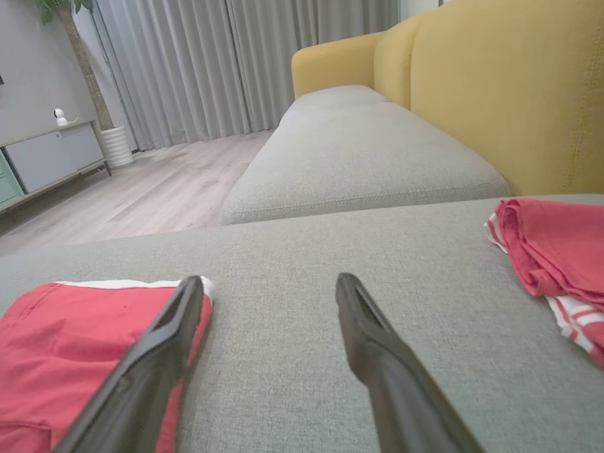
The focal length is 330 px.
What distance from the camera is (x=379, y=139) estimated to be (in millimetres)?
858

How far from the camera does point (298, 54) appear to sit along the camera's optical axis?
2.772 meters

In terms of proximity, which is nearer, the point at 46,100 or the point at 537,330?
the point at 537,330

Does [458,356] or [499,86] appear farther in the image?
[499,86]

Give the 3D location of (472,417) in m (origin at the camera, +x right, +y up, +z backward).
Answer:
(0.095, -0.106, -0.183)

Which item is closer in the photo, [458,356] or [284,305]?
[458,356]

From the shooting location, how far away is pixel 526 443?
0.169 metres

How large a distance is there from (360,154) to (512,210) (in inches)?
19.06

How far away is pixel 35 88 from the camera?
8.433 ft

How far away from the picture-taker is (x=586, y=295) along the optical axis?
0.225m

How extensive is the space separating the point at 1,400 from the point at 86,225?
6.269ft

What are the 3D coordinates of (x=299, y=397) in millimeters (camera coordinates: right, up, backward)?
(-1, -109, -201)

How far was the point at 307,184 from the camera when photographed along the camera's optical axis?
2.214ft

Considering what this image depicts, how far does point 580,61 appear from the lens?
1.637 ft

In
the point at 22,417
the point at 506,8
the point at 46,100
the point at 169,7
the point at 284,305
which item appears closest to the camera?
the point at 22,417

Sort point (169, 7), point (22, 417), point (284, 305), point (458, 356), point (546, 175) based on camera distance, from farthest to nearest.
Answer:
point (169, 7) > point (546, 175) > point (284, 305) > point (458, 356) > point (22, 417)

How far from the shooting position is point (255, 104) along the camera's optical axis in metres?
3.710

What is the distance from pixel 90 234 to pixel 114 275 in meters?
1.552

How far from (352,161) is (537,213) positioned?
0.466m

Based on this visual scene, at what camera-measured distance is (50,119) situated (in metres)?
2.700

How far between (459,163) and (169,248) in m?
0.551

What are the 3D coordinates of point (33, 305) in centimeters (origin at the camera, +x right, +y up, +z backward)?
(-21.8, -6.3, -23.9)

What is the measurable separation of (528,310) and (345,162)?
0.519 meters
